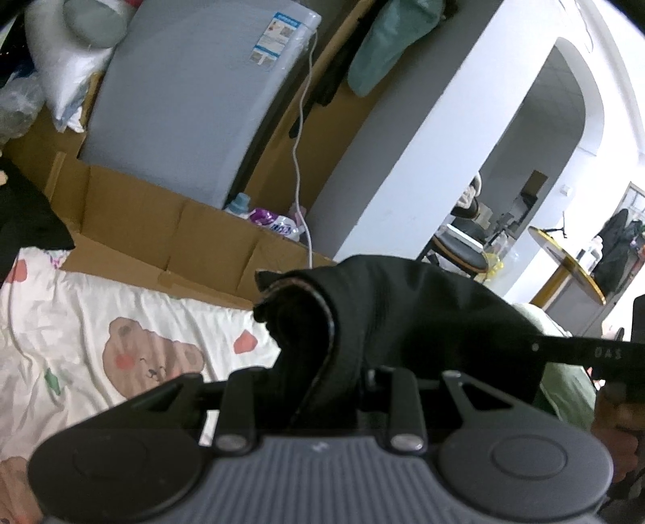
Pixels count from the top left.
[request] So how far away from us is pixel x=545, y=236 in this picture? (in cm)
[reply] 100.0
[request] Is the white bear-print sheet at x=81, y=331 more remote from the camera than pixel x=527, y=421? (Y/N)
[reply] Y
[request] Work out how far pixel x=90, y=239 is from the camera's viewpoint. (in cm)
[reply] 64.9
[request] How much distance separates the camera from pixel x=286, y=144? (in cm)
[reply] 89.7
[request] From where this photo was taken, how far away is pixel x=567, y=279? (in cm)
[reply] 109.6
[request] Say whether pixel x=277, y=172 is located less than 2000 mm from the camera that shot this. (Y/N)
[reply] Y
